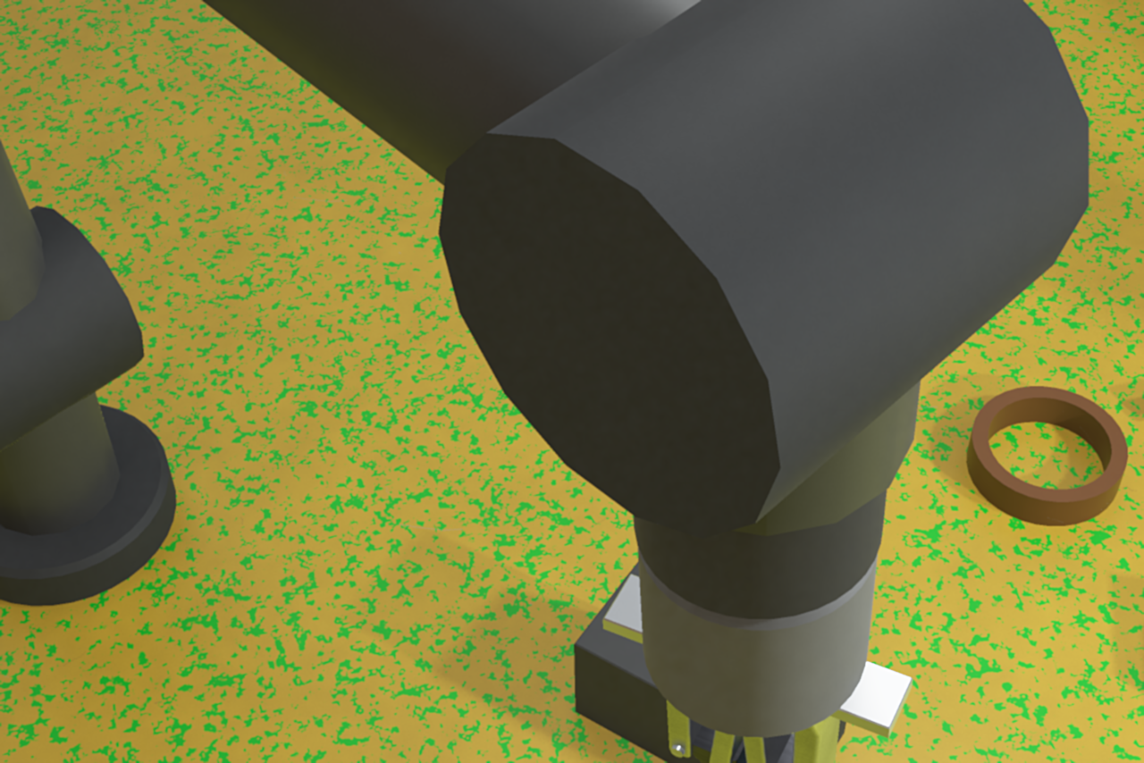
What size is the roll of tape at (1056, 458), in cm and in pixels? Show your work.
Actual size ≈ 9.4 cm
Edge pixels: (971, 437), (1122, 475)
Size in pixels = √((1122 - 971)² + (475 - 437)²) = 156 px
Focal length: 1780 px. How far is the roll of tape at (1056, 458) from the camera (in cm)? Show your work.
Distance from the camera = focal length × actual size / size in pixels = 1780 × 9.4 / 156 = 107.3 cm
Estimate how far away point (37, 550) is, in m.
1.049
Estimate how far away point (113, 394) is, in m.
1.181
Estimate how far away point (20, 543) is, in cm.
105.2
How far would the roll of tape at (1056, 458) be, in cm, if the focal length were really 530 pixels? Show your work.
Distance from the camera = focal length × actual size / size in pixels = 530 × 9.4 / 156 = 31.9 cm
